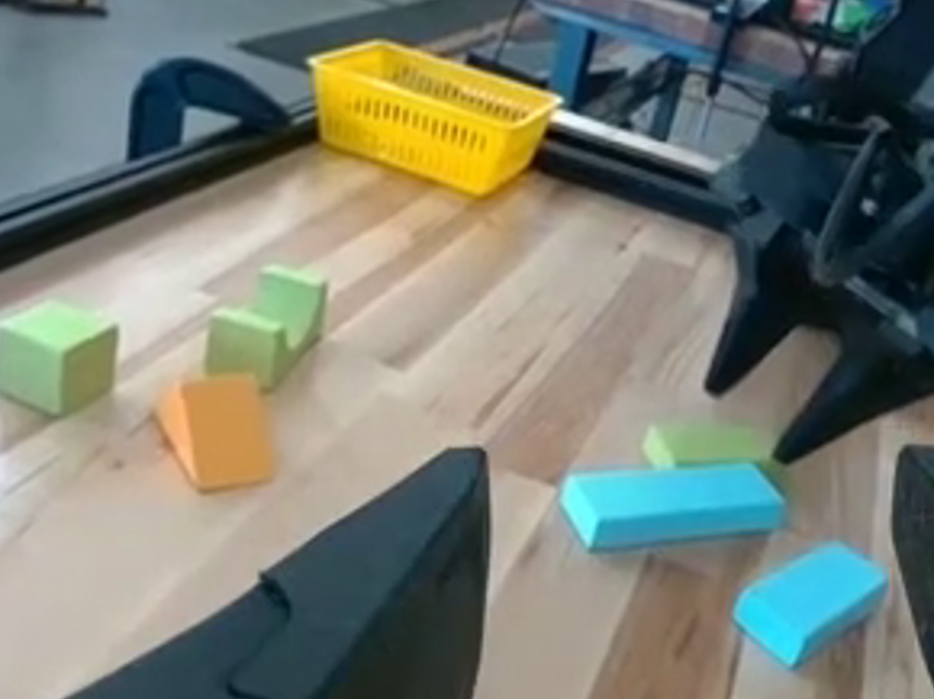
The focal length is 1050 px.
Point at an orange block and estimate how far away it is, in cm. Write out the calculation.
Pixel: (214, 417)
Edge pixels: (207, 378), (223, 486)
Apparent size = √((223 − 207)² + (486 − 378)²) = 109 px
Actual size ≈ 4.1 cm
Distance from the camera = focal length × actual size / apparent size = 1050 × 4.1 / 109 = 39.5 cm
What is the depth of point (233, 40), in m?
3.585
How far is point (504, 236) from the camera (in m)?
0.646
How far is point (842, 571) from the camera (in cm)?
39.9
